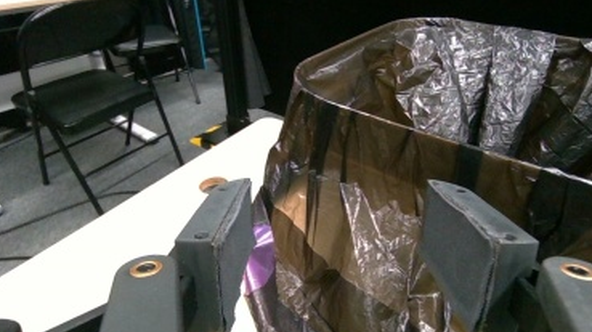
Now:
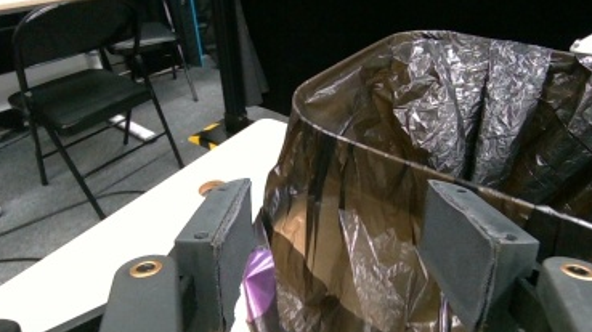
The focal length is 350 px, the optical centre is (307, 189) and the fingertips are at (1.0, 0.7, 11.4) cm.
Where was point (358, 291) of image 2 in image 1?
[359, 263]
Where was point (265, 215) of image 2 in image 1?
[265, 192]
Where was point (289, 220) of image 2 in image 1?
[289, 196]
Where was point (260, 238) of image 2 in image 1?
[260, 214]
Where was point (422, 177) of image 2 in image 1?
[425, 144]
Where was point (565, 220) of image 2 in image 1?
[574, 180]
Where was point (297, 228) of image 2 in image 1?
[298, 204]
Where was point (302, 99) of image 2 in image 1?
[304, 75]
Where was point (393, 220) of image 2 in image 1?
[396, 192]
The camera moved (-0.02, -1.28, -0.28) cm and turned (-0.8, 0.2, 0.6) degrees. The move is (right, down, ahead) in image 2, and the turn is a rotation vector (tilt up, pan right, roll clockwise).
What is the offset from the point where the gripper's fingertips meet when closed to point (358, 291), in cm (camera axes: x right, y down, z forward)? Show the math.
Same point in image 1: (359, 263)
Lens distortion: small
With the camera's turn undone = (359, 263) rotated by (0.8, -0.2, -0.6) degrees = (358, 257)
Parallax in y = 257 - 291 = -34 px
Pixels from centre = 257 - 189 = 68 px
Depth = (focal length · move down - pixels from centre · move ahead) / parallax = (350 · (-1.28) - 68 · (-0.28)) / (-34) = (-448 - (-19.04)) / (-34) = -428.96 / (-34) = 12.6 cm
Right of the camera = (x - centre x) · depth / focal length = (358 - 307) · 12.6 / 350 = 1.8 cm
Down from the camera = (y - centre y) · depth / focal length = (291 - 189) · 12.6 / 350 = 3.7 cm
Offset = (right, down, depth) - fingertips = (1.8, 3.7, 12.6) - (1.0, 0.7, 11.4) = (0.8, 3.0, 1.2) cm
Between the fingers? no
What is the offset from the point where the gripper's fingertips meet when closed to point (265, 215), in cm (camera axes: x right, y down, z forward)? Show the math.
Same point in image 1: (265, 192)
Lens distortion: small
With the camera's turn undone = (265, 192) rotated by (0.8, -0.2, -0.6) degrees = (264, 188)
Parallax in y = 188 - 215 = -27 px
Pixels from centre = 188 - 189 = -1 px
Depth = (focal length · move down - pixels from centre · move ahead) / parallax = (350 · (-1.28) - (-1) · (-0.28)) / (-27) = (-448 - 0.28) / (-27) = -448.28 / (-27) = 16.6 cm
Right of the camera = (x - centre x) · depth / focal length = (265 - 307) · 16.6 / 350 = -2.0 cm
Down from the camera = (y - centre y) · depth / focal length = (215 - 189) · 16.6 / 350 = 1.2 cm
Offset = (right, down, depth) - fingertips = (-2.0, 1.2, 16.6) - (1.0, 0.7, 11.4) = (-3.0, 0.5, 5.2) cm
Between the fingers? no
